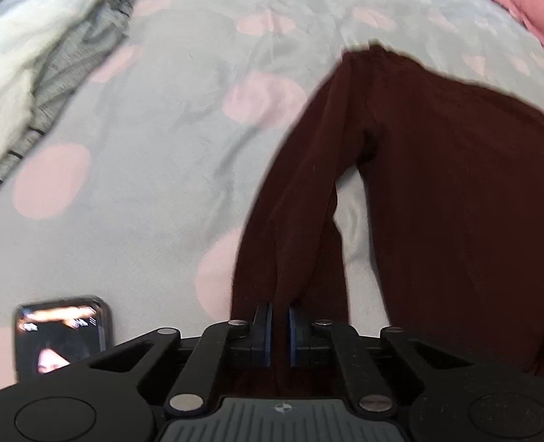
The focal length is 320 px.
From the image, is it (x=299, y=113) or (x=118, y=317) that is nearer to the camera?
(x=118, y=317)

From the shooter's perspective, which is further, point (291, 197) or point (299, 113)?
point (299, 113)

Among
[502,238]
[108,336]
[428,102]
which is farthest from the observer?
[428,102]

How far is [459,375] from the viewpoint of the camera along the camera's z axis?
0.199 feet

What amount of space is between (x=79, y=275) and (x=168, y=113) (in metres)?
0.142

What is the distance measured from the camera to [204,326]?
0.550ft

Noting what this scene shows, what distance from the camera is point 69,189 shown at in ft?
0.654

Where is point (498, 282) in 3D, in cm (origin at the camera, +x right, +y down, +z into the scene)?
(15.1, 4.0, 17.5)

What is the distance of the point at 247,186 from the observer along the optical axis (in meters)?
0.213

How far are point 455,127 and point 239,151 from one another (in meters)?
0.197

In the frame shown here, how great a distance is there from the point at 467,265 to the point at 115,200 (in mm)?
240

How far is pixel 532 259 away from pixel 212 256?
23.1 cm

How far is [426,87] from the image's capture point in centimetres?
27.3

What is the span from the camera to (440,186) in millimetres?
217

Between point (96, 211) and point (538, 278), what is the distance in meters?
0.314

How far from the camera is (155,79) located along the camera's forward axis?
0.261m

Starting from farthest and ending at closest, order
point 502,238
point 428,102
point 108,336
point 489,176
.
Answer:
point 428,102
point 489,176
point 502,238
point 108,336

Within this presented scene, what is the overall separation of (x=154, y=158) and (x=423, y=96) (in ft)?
0.799

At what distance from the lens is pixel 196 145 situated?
0.226 metres

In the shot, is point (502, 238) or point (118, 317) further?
point (502, 238)

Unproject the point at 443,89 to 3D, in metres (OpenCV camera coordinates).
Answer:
(0.177, -0.139, 0.282)

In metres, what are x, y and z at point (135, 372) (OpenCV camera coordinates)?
(-0.033, 0.036, 0.067)

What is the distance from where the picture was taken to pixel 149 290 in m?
0.173
